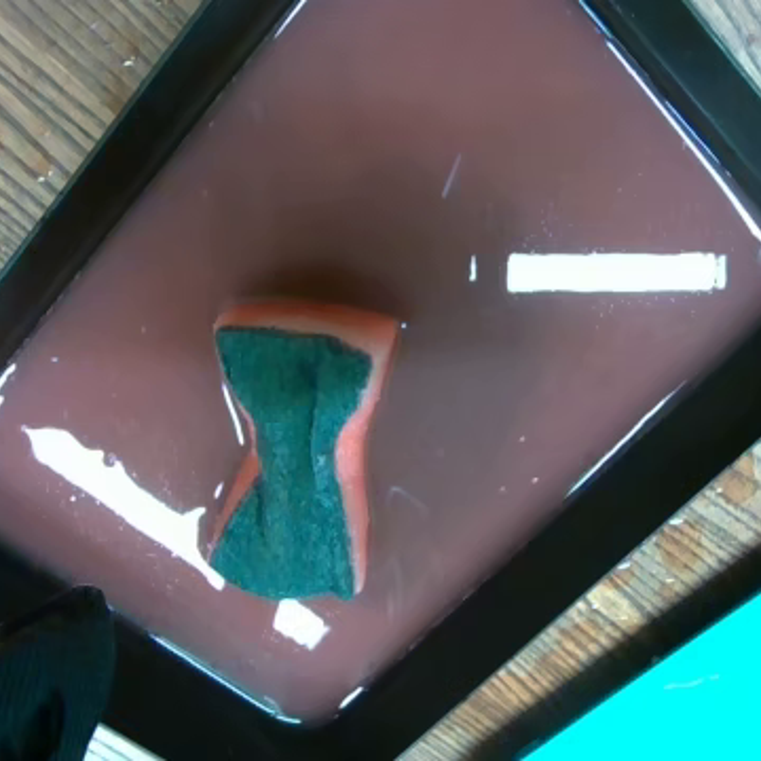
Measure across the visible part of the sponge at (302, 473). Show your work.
Actual size ~ 9.5 cm
Opposite edges: (299, 597), (307, 304)
Size in the image = sqrt((307 - 299)**2 + (597 - 304)**2) = 293 px
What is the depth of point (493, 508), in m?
0.245
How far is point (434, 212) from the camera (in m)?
0.211
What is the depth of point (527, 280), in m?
0.219
